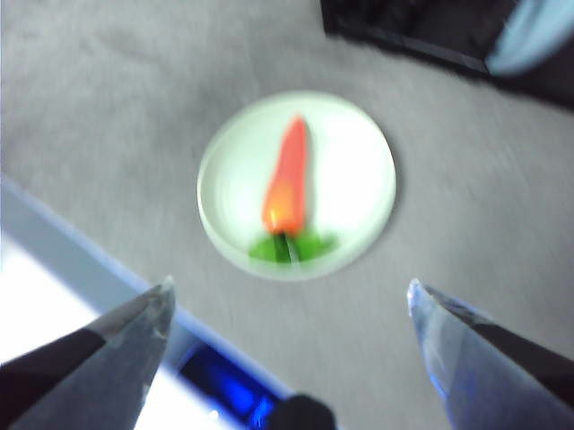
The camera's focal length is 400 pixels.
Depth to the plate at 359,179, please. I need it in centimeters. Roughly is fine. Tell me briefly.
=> 41 cm, roughly.
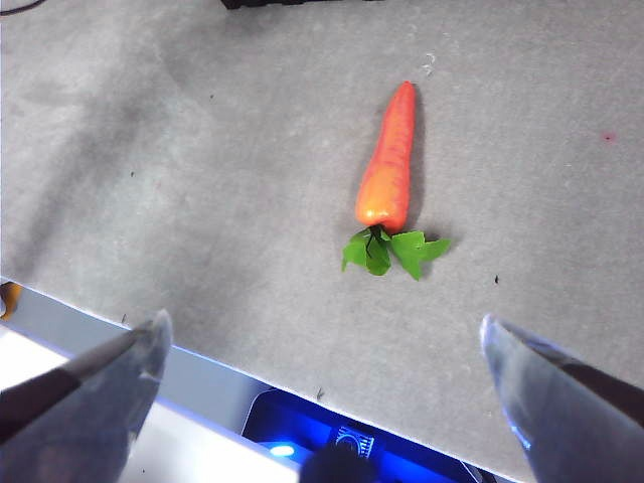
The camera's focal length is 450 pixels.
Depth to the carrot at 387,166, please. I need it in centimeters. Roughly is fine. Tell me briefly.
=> 36 cm, roughly.
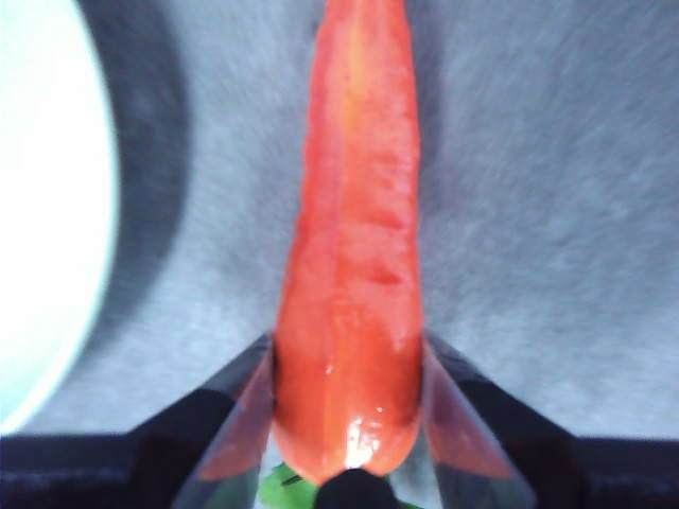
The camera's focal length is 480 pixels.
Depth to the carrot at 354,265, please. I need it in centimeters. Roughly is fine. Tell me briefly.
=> 11 cm, roughly.
